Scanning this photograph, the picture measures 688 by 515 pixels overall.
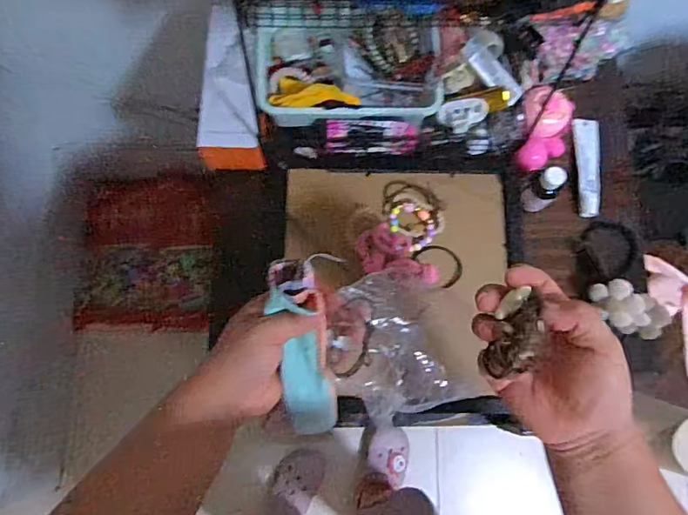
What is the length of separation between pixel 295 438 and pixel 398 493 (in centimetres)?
25.7

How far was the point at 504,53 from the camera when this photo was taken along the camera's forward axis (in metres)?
0.537

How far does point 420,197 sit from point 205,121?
242mm

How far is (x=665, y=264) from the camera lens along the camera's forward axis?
2.650ft

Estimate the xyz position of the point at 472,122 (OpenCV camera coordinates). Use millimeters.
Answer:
(134, -141, 525)

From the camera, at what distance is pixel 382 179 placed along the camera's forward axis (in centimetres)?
56.2

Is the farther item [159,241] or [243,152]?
[159,241]

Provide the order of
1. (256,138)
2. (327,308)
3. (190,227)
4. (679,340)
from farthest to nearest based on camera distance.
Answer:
1. (190,227)
2. (679,340)
3. (256,138)
4. (327,308)

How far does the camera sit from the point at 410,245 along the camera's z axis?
53.7 cm

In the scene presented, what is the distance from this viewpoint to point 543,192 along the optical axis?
540 millimetres

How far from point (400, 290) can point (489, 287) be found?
20.2 cm

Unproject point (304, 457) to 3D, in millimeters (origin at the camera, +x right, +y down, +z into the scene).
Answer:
(-87, 438, 1107)

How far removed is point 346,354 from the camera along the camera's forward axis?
391 millimetres

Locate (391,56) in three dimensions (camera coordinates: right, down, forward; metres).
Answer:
(0.049, -0.208, 0.524)

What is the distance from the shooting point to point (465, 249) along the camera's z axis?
54.9 cm

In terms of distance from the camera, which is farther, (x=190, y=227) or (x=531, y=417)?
(x=190, y=227)

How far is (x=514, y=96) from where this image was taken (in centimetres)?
52.6

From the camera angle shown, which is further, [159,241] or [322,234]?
[159,241]

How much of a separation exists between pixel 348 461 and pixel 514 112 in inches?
33.96

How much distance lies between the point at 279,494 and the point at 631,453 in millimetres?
904

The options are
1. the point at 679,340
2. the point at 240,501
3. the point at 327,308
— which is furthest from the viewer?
the point at 240,501

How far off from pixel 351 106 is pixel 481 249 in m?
0.207

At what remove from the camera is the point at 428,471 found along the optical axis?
1.134 meters
